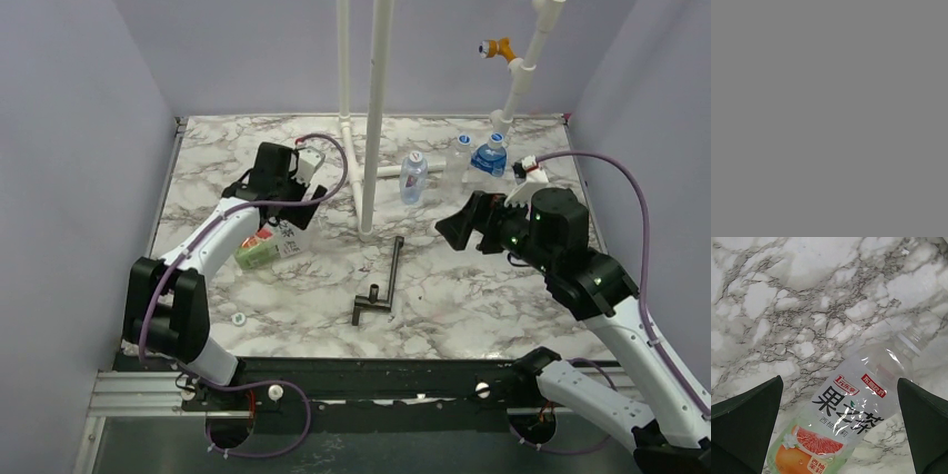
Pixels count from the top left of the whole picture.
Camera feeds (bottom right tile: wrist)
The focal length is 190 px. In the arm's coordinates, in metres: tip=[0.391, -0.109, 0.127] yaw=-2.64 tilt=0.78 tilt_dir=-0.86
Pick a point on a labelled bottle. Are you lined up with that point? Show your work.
Labelled bottle: pixel (842, 424)
Spot straight below the gripper: (860, 362)
Offset right in the image ~ -0.004 m
Offset up in the image ~ -0.048 m
Image right, in the arm's axes = (cos(yaw), sin(yaw)) = (cos(-2.64), sin(-2.64)) = (-0.877, -0.481)
Image up, in the arm's axes = (-sin(yaw), cos(yaw)) = (0.481, -0.877)
Move = offset right * image right + offset up * image up = -0.004 * (-0.877, -0.481) + (-0.048) * (0.481, -0.877) = (-0.020, 0.044) m
New position = tip + move = (0.391, -0.109) + (-0.020, 0.044) = (0.371, -0.065) m
Distance to move = sqrt((-0.020)**2 + 0.044**2) = 0.048 m
Lined up (within 0.02 m)? 0.048 >= 0.02, so no
